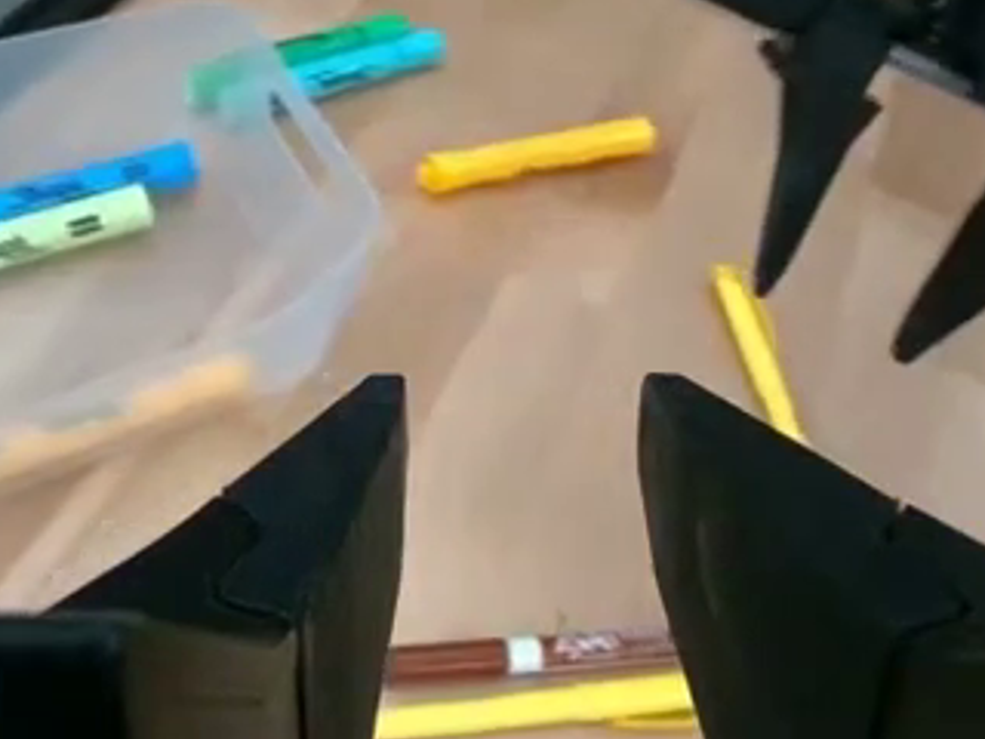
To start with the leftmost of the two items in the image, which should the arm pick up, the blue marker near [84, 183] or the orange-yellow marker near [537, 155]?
The blue marker
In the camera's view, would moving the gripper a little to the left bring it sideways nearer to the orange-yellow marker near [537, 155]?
No
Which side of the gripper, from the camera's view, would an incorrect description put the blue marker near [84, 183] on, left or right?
Right
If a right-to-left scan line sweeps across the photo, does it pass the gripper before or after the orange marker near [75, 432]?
Before
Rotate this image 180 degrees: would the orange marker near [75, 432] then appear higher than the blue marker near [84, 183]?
Yes
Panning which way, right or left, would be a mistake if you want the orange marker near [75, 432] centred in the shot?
Right
